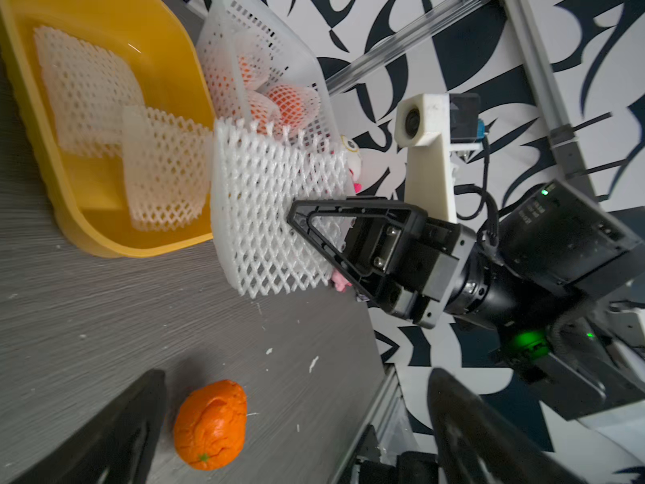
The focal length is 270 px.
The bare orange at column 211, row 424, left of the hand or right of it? The answer is left.
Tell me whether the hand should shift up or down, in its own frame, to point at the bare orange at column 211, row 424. It's down.
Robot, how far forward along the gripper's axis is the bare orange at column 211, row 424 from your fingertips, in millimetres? 73 millimetres ahead.
